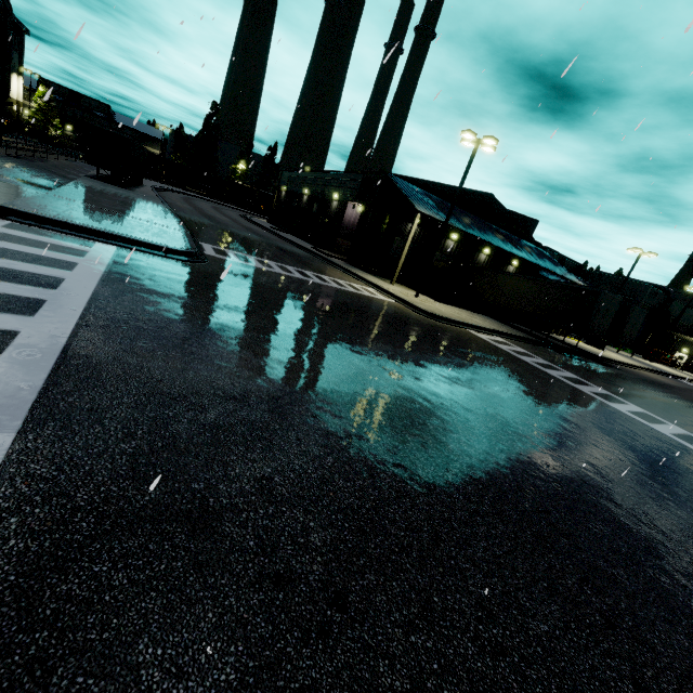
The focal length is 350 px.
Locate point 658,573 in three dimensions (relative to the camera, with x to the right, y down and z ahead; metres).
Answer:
(3.97, 2.88, 4.41)

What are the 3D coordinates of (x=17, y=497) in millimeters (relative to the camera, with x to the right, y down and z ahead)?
(-2510, 1154, 2646)

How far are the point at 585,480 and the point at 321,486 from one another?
5.23 m

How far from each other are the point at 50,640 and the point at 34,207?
43.5 feet

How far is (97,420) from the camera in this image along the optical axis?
144 inches

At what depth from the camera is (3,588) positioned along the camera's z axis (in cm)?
211

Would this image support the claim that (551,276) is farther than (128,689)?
Yes

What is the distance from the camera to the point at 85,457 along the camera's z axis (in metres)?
3.18

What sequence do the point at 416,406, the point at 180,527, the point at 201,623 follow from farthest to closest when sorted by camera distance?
the point at 416,406
the point at 180,527
the point at 201,623

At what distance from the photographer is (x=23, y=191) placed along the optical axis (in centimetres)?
1256

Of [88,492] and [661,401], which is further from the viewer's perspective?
[661,401]

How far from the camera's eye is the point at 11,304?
530 centimetres

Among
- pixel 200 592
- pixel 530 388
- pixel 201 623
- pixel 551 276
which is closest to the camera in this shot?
pixel 201 623

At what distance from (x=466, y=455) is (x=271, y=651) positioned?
4159mm

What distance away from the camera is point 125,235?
11.2 metres

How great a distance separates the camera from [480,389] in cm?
934

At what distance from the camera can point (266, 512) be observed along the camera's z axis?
328 centimetres

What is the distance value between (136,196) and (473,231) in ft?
83.5

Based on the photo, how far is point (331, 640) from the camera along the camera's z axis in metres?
2.45

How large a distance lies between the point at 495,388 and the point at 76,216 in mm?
14512

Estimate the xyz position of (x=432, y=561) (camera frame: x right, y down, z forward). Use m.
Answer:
(0.84, 2.10, 3.39)

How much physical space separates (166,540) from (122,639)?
26.8 inches
